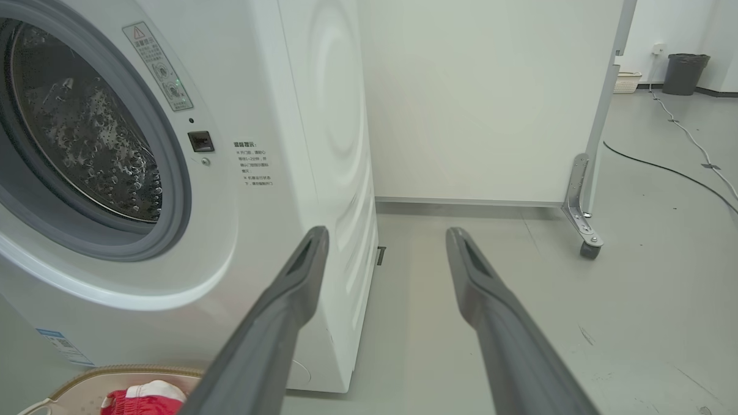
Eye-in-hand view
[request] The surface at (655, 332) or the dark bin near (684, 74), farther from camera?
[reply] the dark bin near (684, 74)
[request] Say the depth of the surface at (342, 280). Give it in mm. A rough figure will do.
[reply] about 454 millimetres
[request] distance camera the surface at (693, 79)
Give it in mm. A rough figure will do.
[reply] about 1990 millimetres
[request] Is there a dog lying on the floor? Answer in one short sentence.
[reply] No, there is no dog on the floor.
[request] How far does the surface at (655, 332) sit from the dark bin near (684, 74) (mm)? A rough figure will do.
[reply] about 2476 millimetres
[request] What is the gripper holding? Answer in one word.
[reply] Nothing
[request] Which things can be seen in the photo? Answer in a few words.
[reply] Washing machine, laundry basket, white board on wheels, dark bin, cables
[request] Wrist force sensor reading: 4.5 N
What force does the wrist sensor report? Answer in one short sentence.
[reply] The wrist sensor reports a force of 4.5 N.
